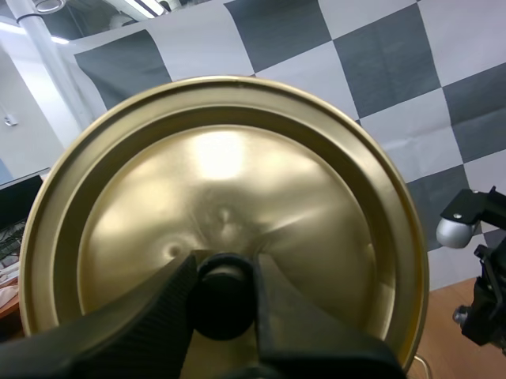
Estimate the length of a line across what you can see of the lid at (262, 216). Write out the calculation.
True size ≈ 17.6 cm
Edge pixels: (38, 196), (420, 231)
Size in pixels = sqrt((420 - 38)^2 + (231 - 196)^2) = 384 px
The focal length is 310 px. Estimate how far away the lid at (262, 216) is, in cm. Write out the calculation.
Distance from the camera = focal length * true size / size in pixels = 310 * 17.6 / 384 = 14.2 cm
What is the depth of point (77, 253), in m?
0.146
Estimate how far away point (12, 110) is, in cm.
383.3
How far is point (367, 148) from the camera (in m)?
0.145
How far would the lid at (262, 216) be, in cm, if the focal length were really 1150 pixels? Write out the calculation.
Distance from the camera = focal length * true size / size in pixels = 1150 * 17.6 / 384 = 52.7 cm
